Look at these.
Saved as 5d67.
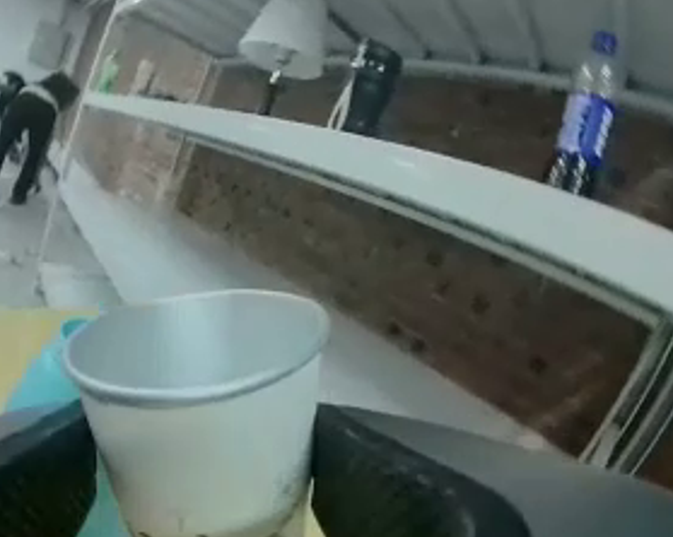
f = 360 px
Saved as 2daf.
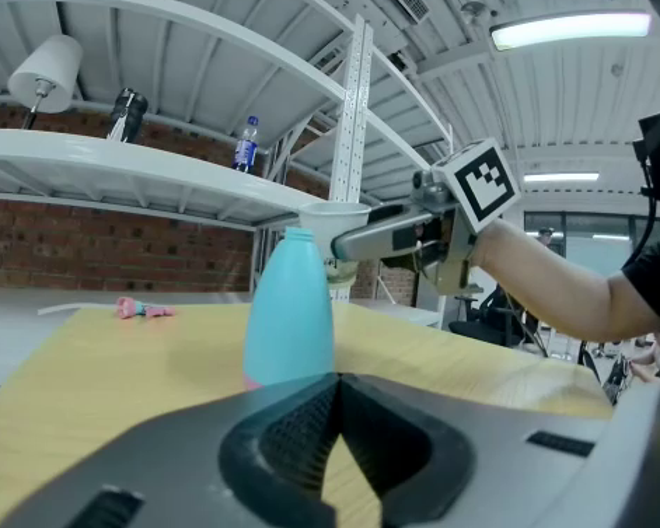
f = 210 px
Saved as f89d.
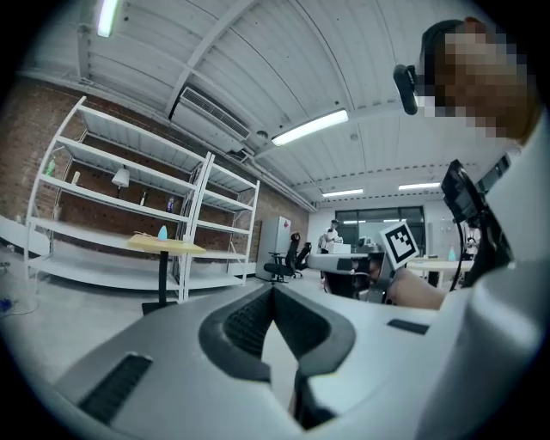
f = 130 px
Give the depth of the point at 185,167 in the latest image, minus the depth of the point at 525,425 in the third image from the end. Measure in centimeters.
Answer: 91.7 cm
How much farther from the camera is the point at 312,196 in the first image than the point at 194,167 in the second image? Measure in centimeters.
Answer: 93.6 cm
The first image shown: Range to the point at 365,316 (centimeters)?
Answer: 115.7 cm
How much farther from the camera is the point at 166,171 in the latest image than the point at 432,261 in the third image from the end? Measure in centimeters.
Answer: 61.6 cm
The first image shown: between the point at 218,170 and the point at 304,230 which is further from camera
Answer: The point at 218,170
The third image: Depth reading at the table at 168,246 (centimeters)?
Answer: 82.1 cm
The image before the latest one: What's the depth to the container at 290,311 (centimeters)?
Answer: 15.6 cm
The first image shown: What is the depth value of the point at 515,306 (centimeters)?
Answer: 93.2 cm
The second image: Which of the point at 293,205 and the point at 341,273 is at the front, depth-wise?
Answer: The point at 341,273
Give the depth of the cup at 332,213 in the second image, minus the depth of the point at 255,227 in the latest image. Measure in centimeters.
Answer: -312.1 cm
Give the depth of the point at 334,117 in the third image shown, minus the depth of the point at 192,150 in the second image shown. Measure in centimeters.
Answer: 49.8 cm
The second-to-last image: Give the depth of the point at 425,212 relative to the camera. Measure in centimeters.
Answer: 18.4 cm
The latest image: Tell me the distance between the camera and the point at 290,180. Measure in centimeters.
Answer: 419.9 cm
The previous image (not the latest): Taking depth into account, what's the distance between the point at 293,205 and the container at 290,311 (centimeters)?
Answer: 42.4 cm
